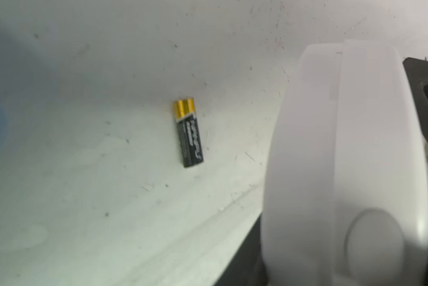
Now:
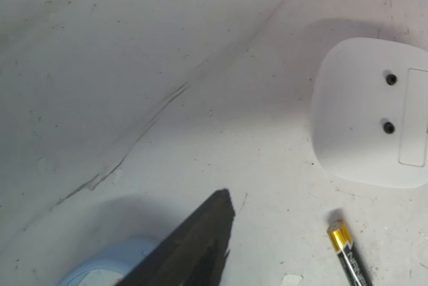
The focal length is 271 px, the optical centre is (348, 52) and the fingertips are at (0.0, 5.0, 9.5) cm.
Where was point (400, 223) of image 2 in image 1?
[238, 117]
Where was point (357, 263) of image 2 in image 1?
[196, 131]
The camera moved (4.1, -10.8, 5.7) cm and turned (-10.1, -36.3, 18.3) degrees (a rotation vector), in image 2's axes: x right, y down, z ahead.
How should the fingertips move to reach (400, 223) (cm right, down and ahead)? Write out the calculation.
Same point in image 1: (238, 117)
Lens distortion: small
Without the rotation = (238, 117) rotated by (10.1, 36.3, -18.3) degrees = (432, 68)
Parallax in y = 68 - 223 = -155 px
Pixels from centre = 68 - 52 = 16 px
Depth = (focal length × move down - pixels from centre × move ahead) / parallax = (271 × (-10.8) - 16 × 5.7) / (-155) = (-2926.8 - 91.2) / (-155) = -3018 / (-155) = 19.5 cm
Right of the camera ≈ 3.8 cm
Down from the camera ≈ 11.5 cm
From the fingertips = (right, down, depth) - fingertips = (3.8, 11.5, 19.5) - (0.0, 5.0, 9.5) = (3.8, 6.5, 10.0) cm
Would the fingertips close on that exact spot? no
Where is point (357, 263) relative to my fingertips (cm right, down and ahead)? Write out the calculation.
Same point in image 1: (196, 131)
Lens distortion: small
Without the rotation = (196, 131) rotated by (10.1, 36.3, -18.3) degrees = (401, 87)
Parallax in y = 87 - 263 = -176 px
Pixels from centre = 87 - 52 = 35 px
Depth = (focal length × move down - pixels from centre × move ahead) / parallax = (271 × (-10.8) - 35 × 5.7) / (-176) = (-2926.8 - 199.5) / (-176) = -3126.3 / (-176) = 17.8 cm
Right of the camera ≈ 0.6 cm
Down from the camera ≈ 13.0 cm
From the fingertips = (right, down, depth) - fingertips = (0.6, 13.0, 17.8) - (0.0, 5.0, 9.5) = (0.6, 8.0, 8.3) cm
Would the fingertips close on that exact spot? no
